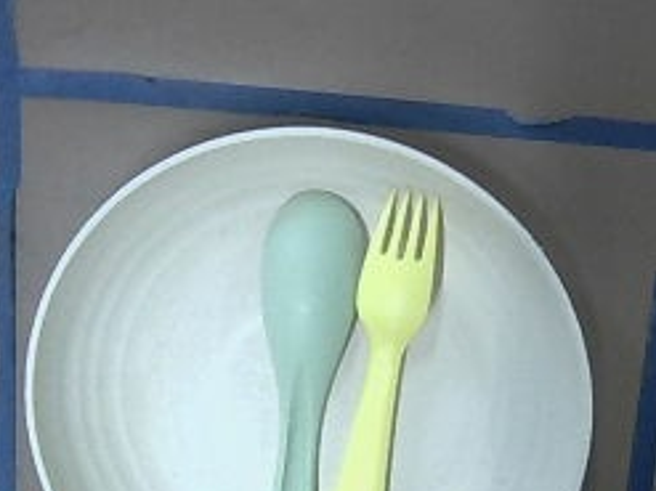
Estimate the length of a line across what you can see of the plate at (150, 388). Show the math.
Physical span: about 19.8 cm
Edges: (25, 400), (590, 400)
Span in pixels = 590 - 25 = 565 px
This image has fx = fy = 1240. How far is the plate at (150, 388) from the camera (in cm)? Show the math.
Distance = focal length * physical span / span in pixels = 1240 * 19.8 / 565 = 43.5 cm
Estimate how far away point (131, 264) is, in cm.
43.8
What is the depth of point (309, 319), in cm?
43.1
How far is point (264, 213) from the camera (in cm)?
44.3
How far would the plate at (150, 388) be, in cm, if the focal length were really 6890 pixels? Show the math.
Distance = focal length * physical span / span in pixels = 6890 * 19.8 / 565 = 241.5 cm
